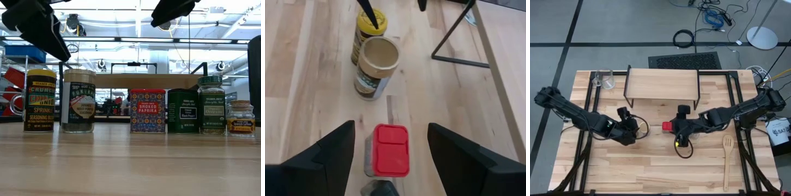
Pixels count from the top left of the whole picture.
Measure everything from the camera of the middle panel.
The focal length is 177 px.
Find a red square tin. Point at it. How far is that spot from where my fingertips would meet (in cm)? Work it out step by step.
Where the fingertips would meet: at (393, 129), depth ~ 10.9 cm
Red square tin: at (391, 149), depth ~ 22.7 cm
Ahead = object depth - fingertip depth = 22.7 - 10.9 = 11.8 cm
Right of the fingertips ~ 0.9 cm
Down from the fingertips ~ 4.6 cm
Straight-line distance = sqrt(ahead**2 + right**2 + down**2) = sqrt(11.8**2 + 0.9**2 + 4.6**2) = 12.7 cm
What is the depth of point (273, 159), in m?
0.264
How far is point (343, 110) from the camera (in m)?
0.319
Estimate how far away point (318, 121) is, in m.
0.301
